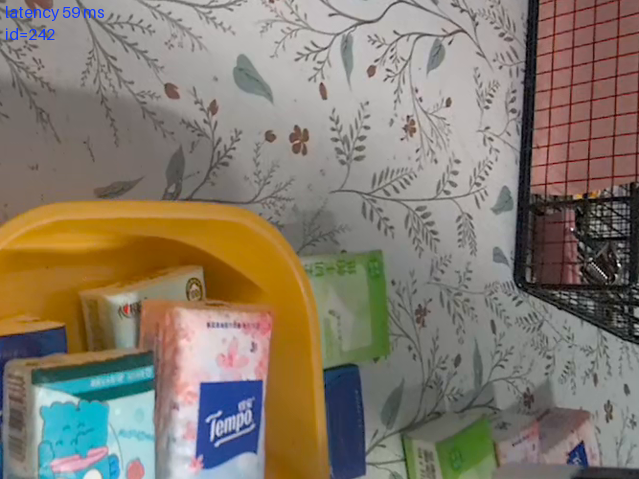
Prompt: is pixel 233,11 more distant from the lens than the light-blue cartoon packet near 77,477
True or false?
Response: true

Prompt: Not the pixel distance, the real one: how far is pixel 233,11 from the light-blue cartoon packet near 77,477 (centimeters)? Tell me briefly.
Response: 23.5 centimetres

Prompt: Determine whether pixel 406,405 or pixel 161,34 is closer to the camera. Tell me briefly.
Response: Pixel 161,34 sits closer.

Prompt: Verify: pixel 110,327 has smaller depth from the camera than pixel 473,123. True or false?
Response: true

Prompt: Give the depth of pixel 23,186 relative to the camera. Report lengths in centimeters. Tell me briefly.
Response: Close to 24.1 centimetres.

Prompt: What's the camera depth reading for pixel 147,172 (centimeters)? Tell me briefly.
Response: Estimated at 29.1 centimetres.

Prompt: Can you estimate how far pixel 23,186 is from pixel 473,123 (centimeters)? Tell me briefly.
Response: It's about 35.4 centimetres.

